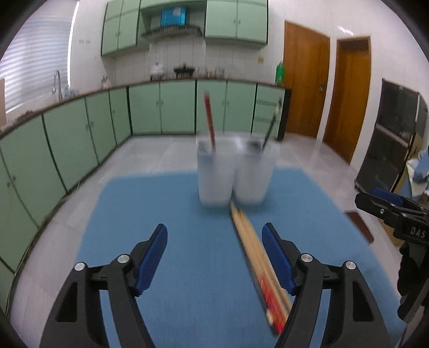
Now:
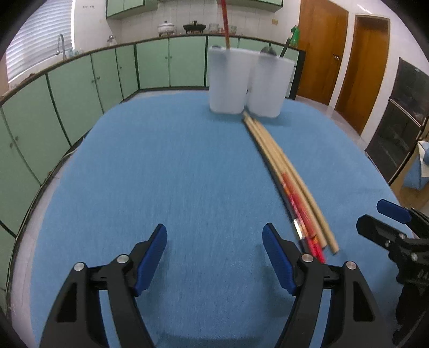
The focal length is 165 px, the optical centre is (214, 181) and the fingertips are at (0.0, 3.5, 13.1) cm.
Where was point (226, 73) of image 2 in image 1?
[213, 171]
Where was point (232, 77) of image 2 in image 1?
[219, 174]
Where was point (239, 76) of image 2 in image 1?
[225, 172]
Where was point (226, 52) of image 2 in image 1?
[212, 155]
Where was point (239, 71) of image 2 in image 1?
[225, 168]
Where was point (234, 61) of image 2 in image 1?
[220, 161]
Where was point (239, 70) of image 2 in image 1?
[225, 167]
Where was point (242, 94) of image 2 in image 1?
[229, 187]
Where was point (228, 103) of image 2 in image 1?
[215, 195]
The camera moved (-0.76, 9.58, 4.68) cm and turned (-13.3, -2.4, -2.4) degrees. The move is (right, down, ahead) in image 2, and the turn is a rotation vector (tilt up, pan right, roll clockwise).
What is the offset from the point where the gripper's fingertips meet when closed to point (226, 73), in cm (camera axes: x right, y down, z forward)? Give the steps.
Same point in image 1: (213, 171)
Lens distortion: too large to triangulate
Estimated depth ≈ 22.2 cm
Right of the camera ≈ 2.0 cm
Down from the camera ≈ -17.4 cm
Offset = (right, down, depth) − fingertips = (2.0, -17.4, 22.2) − (0.0, 3.5, 13.1) = (2.0, -20.9, 9.1) cm
Would the fingertips close on that exact spot? no
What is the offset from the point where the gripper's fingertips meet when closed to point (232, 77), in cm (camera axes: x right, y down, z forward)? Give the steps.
Same point in image 1: (219, 174)
Lens distortion: too large to triangulate
Estimated depth ≈ 22.8 cm
Right of the camera ≈ 2.9 cm
Down from the camera ≈ -17.0 cm
Offset = (right, down, depth) − fingertips = (2.9, -17.0, 22.8) − (0.0, 3.5, 13.1) = (2.9, -20.5, 9.7) cm
Would the fingertips close on that exact spot? no
